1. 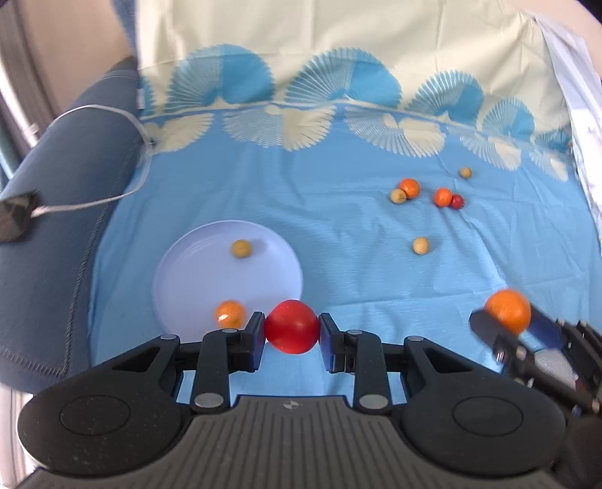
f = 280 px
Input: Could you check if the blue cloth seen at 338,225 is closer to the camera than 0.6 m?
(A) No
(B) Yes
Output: (B)
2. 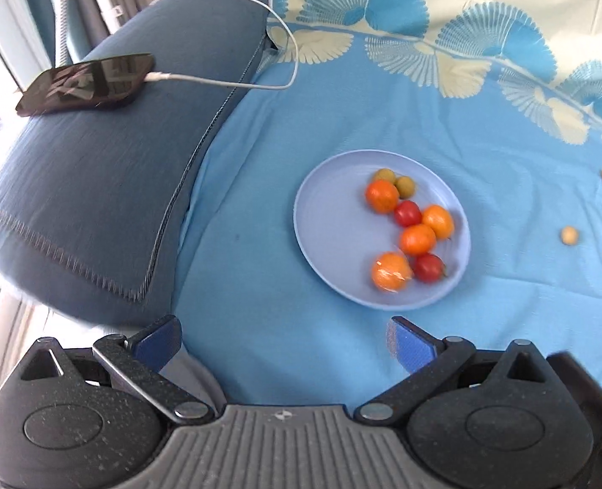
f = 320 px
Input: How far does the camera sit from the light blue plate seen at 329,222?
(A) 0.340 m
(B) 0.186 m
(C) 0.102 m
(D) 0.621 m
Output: (A)
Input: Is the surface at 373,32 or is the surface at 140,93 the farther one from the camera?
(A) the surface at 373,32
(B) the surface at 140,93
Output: (A)
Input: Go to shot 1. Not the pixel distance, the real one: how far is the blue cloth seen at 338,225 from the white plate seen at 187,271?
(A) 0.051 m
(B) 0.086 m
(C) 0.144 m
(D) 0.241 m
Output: (D)
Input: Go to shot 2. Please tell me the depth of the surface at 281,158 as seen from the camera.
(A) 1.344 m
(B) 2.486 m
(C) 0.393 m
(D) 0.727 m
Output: (C)
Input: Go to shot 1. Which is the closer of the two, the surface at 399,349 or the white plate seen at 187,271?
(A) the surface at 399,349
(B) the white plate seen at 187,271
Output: (A)
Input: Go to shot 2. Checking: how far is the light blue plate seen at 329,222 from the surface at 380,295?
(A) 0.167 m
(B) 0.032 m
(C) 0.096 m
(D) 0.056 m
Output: (C)
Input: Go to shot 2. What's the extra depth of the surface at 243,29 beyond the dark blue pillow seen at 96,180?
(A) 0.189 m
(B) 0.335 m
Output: (A)
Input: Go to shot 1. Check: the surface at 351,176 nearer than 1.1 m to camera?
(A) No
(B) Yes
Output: (B)
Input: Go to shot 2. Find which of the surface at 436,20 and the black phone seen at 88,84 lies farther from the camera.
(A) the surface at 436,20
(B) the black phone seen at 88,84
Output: (A)
